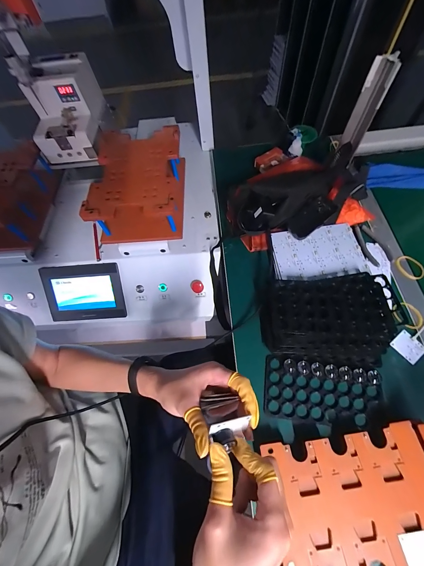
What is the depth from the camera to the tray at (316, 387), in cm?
43.0
